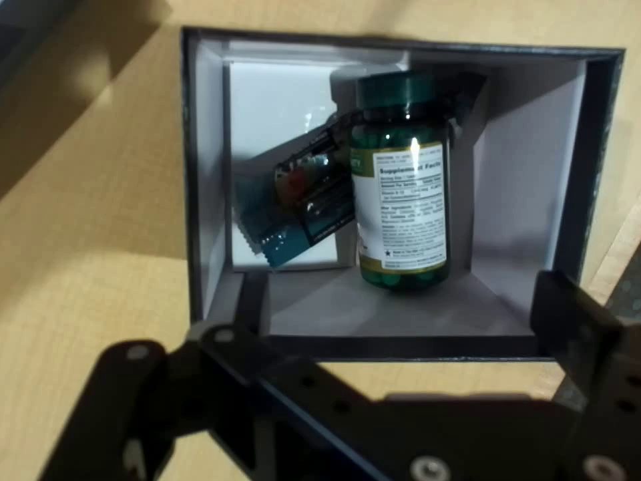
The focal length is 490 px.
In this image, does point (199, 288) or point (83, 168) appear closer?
point (199, 288)

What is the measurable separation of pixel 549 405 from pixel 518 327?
0.137 meters

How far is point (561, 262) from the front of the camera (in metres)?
0.218

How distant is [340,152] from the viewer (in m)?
0.271

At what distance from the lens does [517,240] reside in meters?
0.250

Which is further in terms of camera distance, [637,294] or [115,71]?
[637,294]

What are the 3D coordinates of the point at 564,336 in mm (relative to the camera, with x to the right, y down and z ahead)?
(71, 28, 143)

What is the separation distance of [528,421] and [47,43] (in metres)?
0.285

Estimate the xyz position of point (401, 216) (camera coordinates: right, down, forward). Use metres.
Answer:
(0.041, -0.012, 0.248)

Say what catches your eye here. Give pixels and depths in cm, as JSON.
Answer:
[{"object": "green bottle", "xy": [402, 194], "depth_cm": 24.5}, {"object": "shiny packet", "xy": [309, 201], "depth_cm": 26.8}, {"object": "black box", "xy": [402, 349], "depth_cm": 19.9}]

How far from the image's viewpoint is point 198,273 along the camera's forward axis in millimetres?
195

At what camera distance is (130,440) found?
3.26 inches

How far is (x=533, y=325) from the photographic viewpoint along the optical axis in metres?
0.163

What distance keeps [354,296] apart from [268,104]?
11.5cm

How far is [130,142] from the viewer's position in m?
0.277

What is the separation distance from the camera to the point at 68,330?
1.011 ft

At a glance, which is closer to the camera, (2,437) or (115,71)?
(115,71)

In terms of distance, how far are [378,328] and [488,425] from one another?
0.128m
